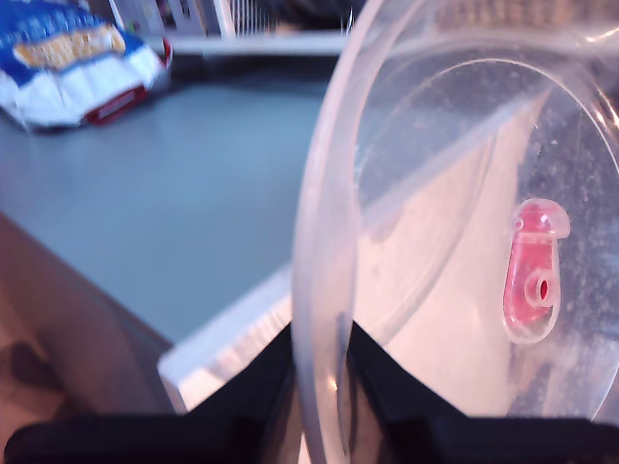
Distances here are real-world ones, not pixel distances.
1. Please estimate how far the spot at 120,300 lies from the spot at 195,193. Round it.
0.15 meters.
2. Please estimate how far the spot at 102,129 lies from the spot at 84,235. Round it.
0.35 meters.
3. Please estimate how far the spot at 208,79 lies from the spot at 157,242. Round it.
0.58 meters.
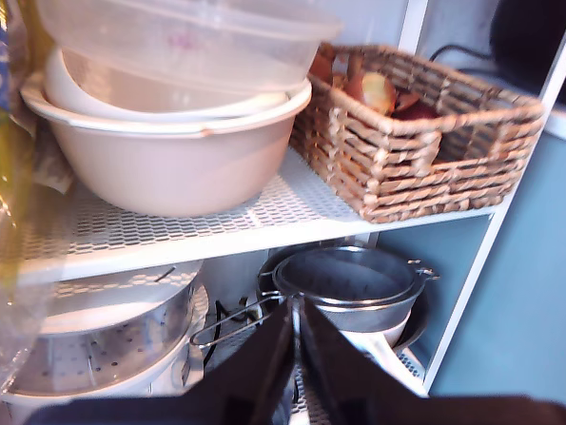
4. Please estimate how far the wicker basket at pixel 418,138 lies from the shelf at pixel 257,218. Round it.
0.16 meters.
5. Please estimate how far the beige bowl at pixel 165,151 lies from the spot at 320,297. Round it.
0.31 meters.
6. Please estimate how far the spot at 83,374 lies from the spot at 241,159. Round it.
0.27 meters.
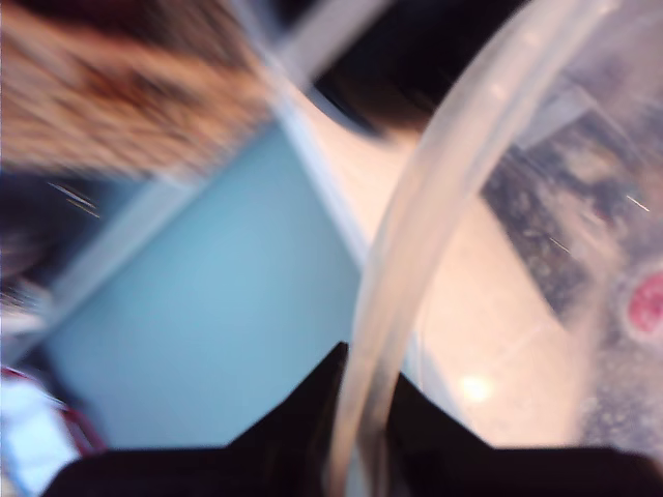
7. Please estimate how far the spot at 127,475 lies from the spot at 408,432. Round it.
0.05 meters.
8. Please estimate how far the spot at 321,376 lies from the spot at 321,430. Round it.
0.02 meters.
